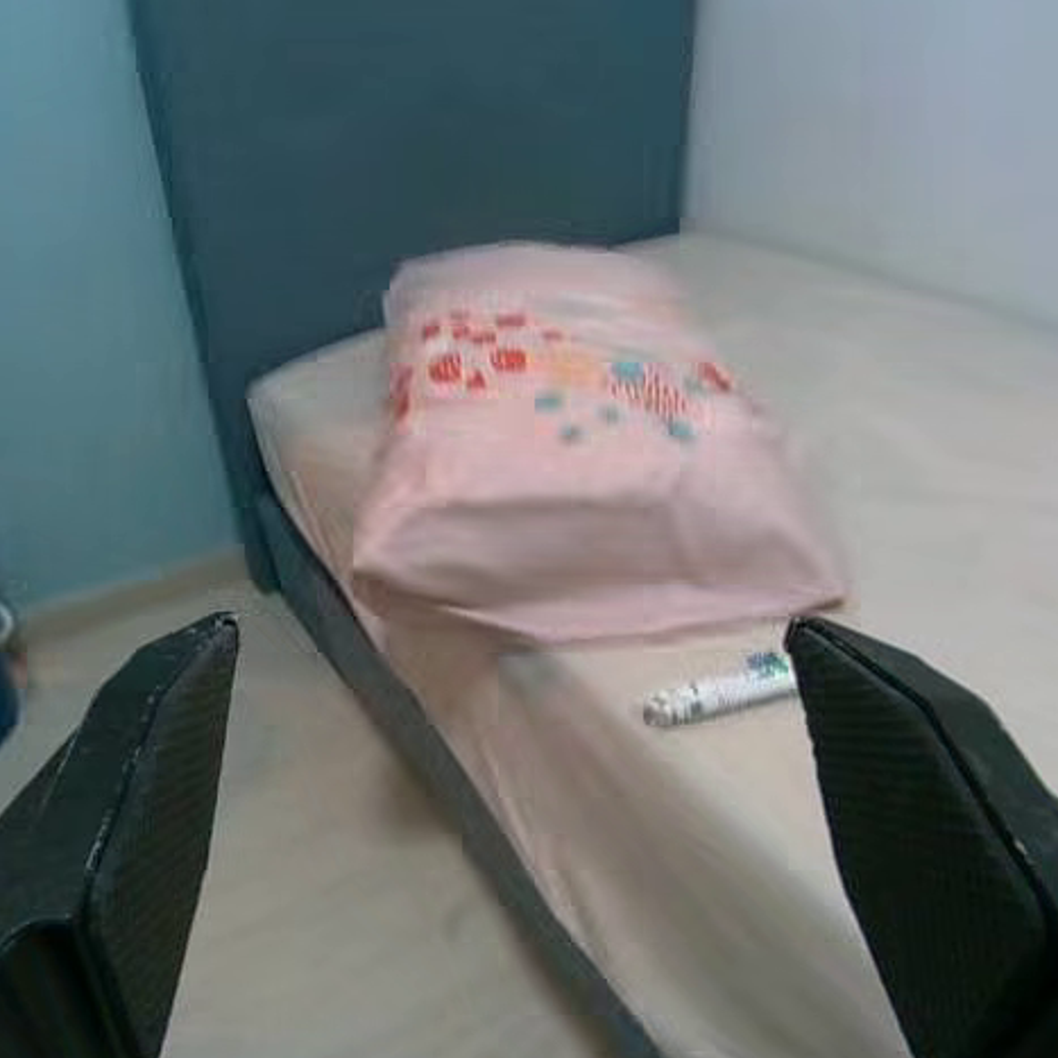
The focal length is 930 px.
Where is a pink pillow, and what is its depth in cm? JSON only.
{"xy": [578, 485], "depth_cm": 69.9}
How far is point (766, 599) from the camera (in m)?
0.717
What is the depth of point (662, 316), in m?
0.893
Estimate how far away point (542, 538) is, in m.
0.707
